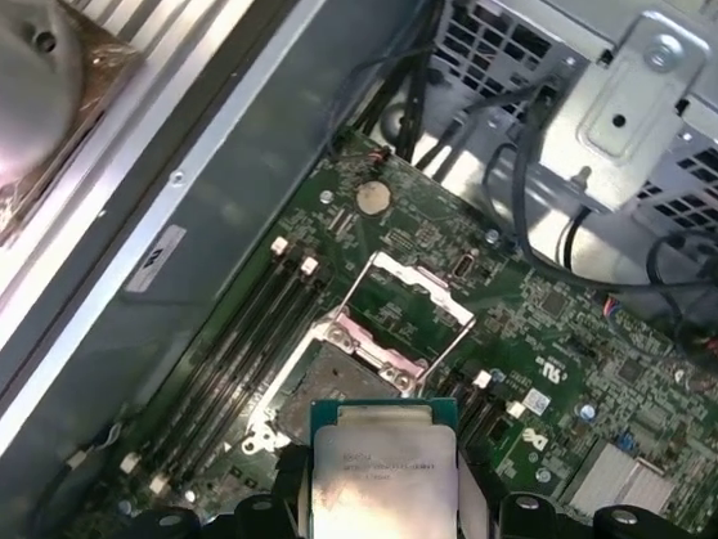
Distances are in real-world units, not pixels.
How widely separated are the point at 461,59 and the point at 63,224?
26.5 cm

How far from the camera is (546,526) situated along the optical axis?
103 mm

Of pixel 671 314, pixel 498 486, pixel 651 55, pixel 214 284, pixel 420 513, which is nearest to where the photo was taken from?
pixel 498 486

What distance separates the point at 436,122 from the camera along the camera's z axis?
324mm

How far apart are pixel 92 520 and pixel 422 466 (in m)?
0.239

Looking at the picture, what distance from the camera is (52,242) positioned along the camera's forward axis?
0.320 meters

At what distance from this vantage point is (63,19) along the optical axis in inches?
12.33

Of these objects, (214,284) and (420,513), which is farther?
(214,284)

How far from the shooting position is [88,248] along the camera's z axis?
154mm

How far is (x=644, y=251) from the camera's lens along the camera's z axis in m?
0.313

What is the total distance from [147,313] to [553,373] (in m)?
0.222

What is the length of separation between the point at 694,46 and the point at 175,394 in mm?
316

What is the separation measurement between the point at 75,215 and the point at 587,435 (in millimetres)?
339

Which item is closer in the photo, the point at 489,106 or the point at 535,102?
the point at 535,102

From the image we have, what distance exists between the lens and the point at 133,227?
154mm

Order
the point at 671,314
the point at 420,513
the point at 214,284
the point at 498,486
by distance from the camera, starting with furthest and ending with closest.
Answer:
the point at 671,314 → the point at 214,284 → the point at 420,513 → the point at 498,486

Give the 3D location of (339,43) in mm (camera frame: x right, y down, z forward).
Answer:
(-8, -94, 211)

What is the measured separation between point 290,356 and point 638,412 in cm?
20.4

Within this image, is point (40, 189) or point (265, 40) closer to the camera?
point (265, 40)

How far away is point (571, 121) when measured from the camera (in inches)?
8.79

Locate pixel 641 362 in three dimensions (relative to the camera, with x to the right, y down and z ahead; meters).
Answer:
(0.164, 0.054, 0.296)

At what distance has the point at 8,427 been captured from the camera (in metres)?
0.151

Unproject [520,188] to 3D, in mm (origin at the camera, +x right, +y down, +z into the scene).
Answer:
(78, -39, 246)
